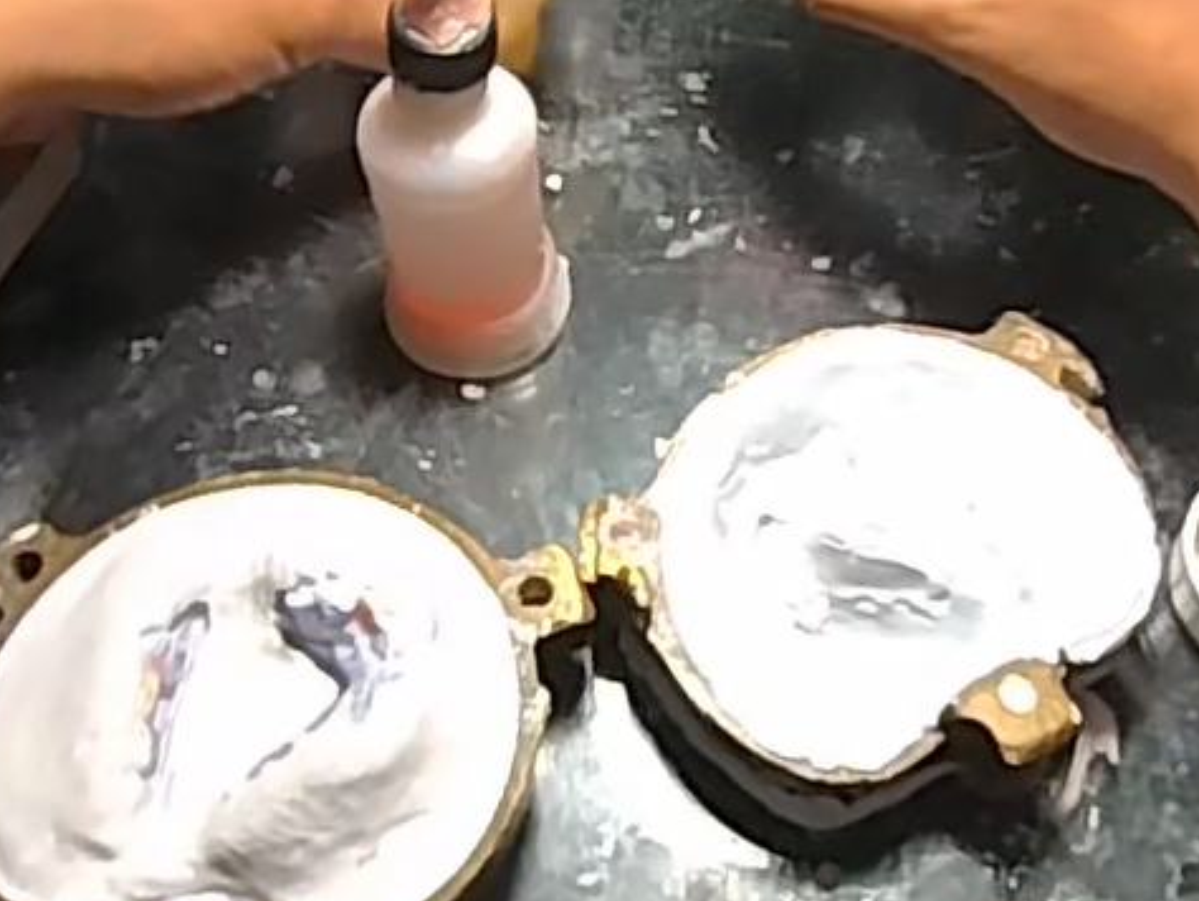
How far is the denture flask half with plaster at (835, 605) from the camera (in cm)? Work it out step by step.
Edges: (652, 668), (1133, 460)
Real size ≈ 11.2 cm
Size in the image = √((1133 - 652)² + (668 - 460)²) = 524 px
Focal length ≈ 1510 px
Distance = focal length · real size / size in the image = 1510 · 11.2 / 524 = 32.3 cm
